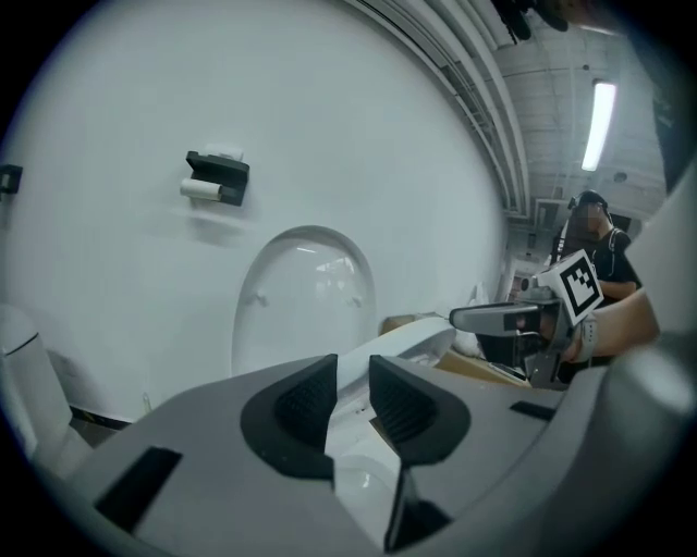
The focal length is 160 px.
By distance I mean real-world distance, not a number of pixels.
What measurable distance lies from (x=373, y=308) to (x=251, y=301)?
31.0cm

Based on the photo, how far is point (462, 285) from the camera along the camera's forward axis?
4.795 feet

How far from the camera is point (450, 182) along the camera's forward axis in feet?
3.29

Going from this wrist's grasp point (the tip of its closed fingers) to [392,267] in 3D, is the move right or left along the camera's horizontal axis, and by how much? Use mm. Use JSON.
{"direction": "right", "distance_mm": 205}

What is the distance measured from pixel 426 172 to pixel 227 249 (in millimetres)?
1067

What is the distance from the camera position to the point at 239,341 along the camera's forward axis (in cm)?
27.0

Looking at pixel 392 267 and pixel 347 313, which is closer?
pixel 347 313

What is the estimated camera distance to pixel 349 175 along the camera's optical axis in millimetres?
580

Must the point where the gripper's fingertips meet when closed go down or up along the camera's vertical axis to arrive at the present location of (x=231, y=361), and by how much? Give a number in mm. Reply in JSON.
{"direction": "down", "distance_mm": 102}

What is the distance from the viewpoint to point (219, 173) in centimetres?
32.3

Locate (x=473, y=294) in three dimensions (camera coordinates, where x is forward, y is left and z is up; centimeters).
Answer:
(175.9, -151.7, -20.6)

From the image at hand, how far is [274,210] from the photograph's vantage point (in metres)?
0.47

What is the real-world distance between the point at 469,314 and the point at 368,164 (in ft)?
2.28

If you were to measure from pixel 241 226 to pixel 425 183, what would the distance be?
960mm

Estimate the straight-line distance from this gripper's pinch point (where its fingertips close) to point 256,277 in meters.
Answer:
0.28

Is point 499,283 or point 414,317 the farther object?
point 499,283

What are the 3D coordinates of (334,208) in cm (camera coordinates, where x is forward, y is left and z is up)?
(58.0, 5.8, 25.7)

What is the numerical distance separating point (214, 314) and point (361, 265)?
1.573ft

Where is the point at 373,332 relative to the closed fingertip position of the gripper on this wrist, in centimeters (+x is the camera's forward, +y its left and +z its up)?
(34.4, -5.6, -10.3)

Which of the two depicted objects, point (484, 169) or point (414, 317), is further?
point (484, 169)

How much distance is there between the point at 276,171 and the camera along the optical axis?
44.0cm

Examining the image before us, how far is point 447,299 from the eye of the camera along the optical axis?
1301mm

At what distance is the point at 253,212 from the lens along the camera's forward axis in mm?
435

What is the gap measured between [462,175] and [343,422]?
69.65 inches

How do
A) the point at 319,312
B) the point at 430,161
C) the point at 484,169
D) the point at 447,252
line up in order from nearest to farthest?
the point at 319,312 → the point at 430,161 → the point at 447,252 → the point at 484,169

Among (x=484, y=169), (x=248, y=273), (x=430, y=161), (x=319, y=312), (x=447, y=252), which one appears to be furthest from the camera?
(x=484, y=169)

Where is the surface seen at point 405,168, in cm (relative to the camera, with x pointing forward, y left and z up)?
(73.4, -28.4, 56.7)
